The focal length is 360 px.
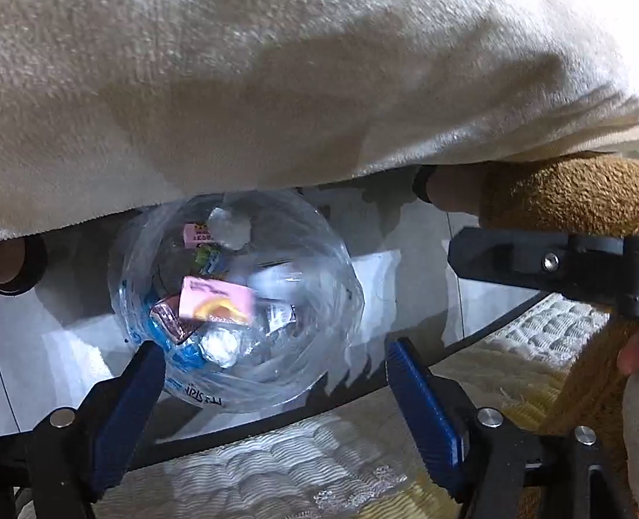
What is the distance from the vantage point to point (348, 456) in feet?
1.097

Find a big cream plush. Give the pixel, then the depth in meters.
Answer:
(218, 57), 0.077 meters

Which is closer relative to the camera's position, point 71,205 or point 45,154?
point 45,154

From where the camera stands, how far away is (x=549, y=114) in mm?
163

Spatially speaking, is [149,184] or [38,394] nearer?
[149,184]

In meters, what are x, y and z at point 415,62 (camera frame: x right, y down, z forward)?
(0.032, -0.062, 0.101)

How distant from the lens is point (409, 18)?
0.264 feet

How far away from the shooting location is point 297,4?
6.8cm

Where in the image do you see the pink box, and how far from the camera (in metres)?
[216, 300], 0.443 metres

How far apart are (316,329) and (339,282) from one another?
0.067 metres

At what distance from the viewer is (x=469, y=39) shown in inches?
3.67

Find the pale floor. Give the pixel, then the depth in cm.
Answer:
(54, 350), 39.0 cm

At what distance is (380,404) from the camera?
1.398ft

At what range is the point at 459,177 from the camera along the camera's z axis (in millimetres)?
458

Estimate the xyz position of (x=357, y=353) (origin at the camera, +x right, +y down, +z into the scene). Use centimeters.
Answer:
(6.3, 15.1, 57.4)

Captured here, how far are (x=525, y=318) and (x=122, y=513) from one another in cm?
68.8

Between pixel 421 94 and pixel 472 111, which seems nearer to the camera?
pixel 421 94

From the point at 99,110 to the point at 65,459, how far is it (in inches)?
3.41

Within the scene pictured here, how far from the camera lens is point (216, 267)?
0.459 meters

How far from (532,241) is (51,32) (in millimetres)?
140
